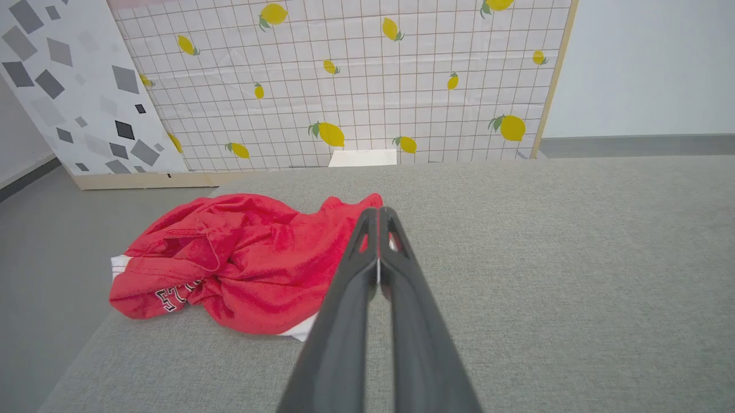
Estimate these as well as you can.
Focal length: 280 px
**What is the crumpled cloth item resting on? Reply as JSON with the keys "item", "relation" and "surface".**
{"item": "crumpled cloth item", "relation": "on", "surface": "grey tabletop"}

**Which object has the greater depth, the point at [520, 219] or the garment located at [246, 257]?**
the point at [520, 219]

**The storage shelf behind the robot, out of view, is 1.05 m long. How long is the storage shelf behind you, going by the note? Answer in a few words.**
1.05 m long

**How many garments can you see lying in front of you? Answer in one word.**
One

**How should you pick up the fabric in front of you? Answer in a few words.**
Pinch a fold and lift gently.

